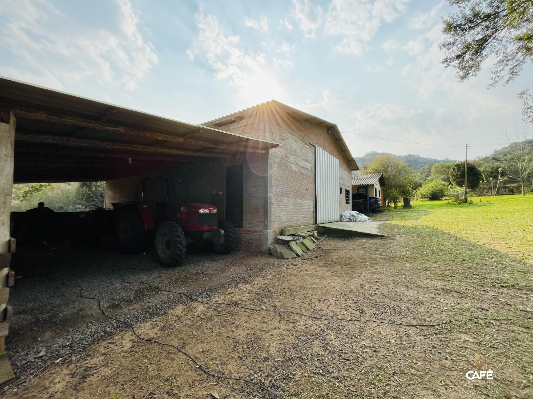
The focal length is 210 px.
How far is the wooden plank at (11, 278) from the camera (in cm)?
218.8
